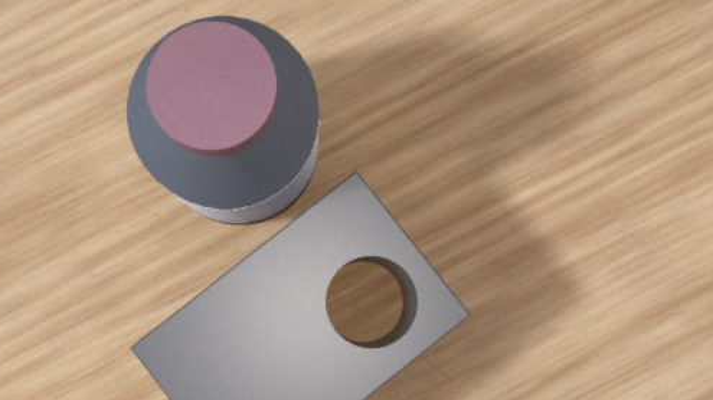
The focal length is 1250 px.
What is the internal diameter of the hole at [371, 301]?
about 2.6 cm
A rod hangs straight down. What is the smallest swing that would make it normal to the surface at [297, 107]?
about 64 degrees
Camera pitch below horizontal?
about 85 degrees
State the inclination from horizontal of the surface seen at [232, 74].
about 0 degrees
